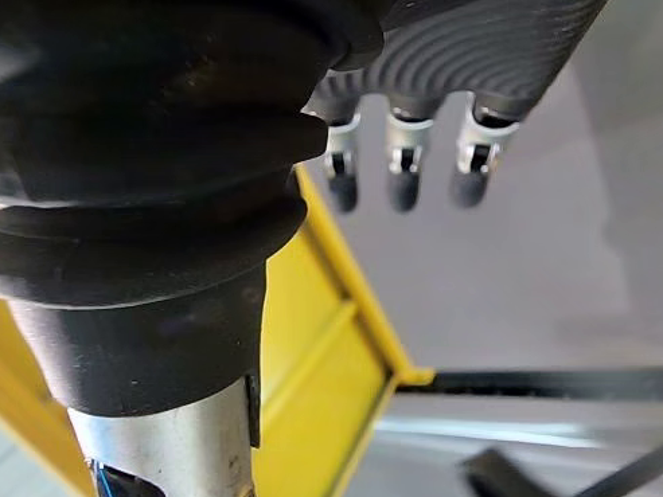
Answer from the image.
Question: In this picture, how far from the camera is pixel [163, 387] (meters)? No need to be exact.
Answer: 0.07 m

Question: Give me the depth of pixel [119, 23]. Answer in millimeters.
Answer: 41 mm

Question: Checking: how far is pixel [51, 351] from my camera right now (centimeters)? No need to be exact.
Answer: 7 cm

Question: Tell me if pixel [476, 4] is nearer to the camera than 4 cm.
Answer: No

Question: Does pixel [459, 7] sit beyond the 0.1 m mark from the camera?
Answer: No

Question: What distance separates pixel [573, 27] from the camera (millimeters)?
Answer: 79 mm

